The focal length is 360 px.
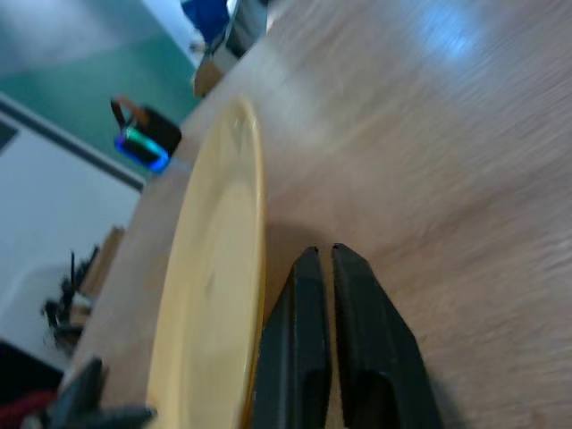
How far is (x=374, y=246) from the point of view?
170 millimetres

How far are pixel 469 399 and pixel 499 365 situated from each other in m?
0.014

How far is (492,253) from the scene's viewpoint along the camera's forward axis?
5.02 inches

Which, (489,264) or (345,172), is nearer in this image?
(489,264)

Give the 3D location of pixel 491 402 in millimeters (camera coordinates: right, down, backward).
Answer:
(61, 57, -106)

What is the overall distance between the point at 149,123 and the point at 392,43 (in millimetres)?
463

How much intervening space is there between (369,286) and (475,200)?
85mm

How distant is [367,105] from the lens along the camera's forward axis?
0.784 feet

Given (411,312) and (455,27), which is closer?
(411,312)

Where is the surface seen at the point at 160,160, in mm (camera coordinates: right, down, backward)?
(-217, -83, -619)

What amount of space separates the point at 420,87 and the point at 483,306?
5.29 inches

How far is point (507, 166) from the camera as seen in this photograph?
139 mm

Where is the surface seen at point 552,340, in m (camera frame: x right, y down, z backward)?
(0.076, 0.038, -0.102)

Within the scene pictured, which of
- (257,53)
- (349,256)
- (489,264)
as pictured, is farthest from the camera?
(257,53)

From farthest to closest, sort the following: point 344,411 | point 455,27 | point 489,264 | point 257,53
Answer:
1. point 257,53
2. point 455,27
3. point 489,264
4. point 344,411

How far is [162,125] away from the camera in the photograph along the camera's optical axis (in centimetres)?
61.5

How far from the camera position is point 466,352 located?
11.8cm

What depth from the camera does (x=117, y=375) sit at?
33.3 centimetres

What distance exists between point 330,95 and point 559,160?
0.623 feet

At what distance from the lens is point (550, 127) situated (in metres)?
0.135

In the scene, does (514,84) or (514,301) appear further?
(514,84)

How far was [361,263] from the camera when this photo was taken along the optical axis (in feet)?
0.305

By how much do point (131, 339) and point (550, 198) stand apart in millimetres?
357
